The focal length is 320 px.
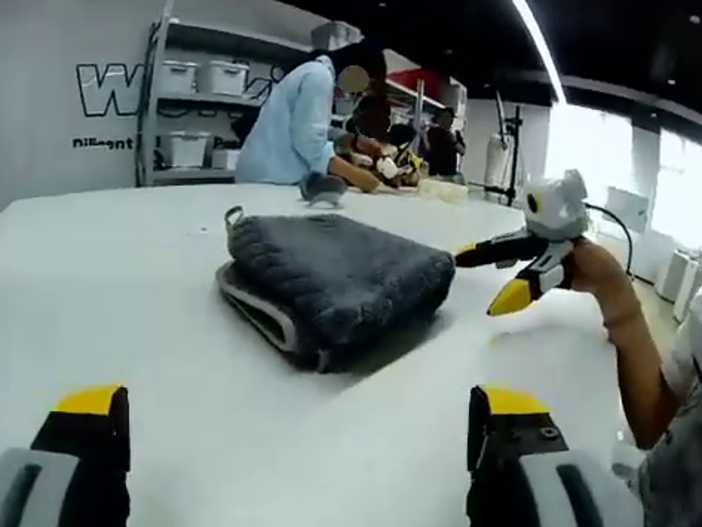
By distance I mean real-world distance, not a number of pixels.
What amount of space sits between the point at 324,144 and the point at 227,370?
1110mm

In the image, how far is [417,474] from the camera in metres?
0.136

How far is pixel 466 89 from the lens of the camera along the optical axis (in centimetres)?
491.4

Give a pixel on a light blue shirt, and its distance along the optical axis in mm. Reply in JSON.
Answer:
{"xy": [297, 125], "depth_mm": 1122}

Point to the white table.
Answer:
(37, 305)

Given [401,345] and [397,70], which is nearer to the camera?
[401,345]

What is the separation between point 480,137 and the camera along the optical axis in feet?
16.534

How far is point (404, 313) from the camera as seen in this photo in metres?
0.252

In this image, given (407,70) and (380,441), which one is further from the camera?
(407,70)

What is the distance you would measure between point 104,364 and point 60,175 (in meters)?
2.520

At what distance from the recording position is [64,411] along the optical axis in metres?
0.056

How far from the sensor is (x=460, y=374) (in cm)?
22.3

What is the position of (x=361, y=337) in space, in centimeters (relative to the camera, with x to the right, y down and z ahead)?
(0.8, 5.1, 21.4)

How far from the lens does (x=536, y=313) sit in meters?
0.340

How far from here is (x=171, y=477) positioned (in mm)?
105

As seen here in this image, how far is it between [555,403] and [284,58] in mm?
3143

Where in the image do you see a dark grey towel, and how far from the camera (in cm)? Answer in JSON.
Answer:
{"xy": [337, 279], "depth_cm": 23.0}

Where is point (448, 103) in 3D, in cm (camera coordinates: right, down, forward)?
(171.6, -262.1, 456.1)

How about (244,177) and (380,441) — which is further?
(244,177)

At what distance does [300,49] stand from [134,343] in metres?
2.783
